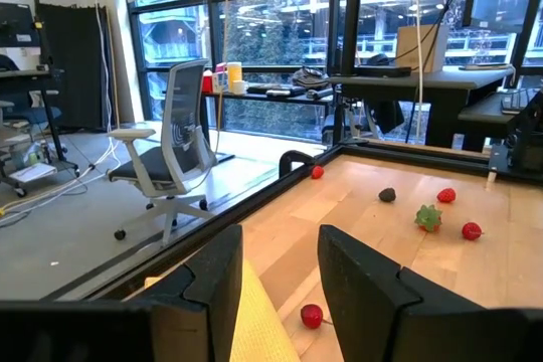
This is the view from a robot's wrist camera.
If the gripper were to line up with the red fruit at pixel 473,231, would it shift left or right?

Horizontally, the red fruit at pixel 473,231 is offset from the gripper to the right.

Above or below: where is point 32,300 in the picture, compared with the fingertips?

In the picture, point 32,300 is below the fingertips.

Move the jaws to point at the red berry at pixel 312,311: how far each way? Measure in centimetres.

The lateral and vertical move bringing the gripper in line with the red berry at pixel 312,311 is 4.9 cm right and 17.0 cm down.

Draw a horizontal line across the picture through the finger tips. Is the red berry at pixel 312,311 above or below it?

The red berry at pixel 312,311 appears below the finger tips in the picture.

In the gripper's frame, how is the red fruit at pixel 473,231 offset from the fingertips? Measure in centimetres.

In the end effector's own frame, reaching the red fruit at pixel 473,231 takes a move of 29.3 cm right, 15.7 cm down and 29.7 cm forward.

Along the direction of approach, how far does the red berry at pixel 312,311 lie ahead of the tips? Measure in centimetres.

The axial distance from the jaws to the red berry at pixel 312,311 is 15.8 cm.

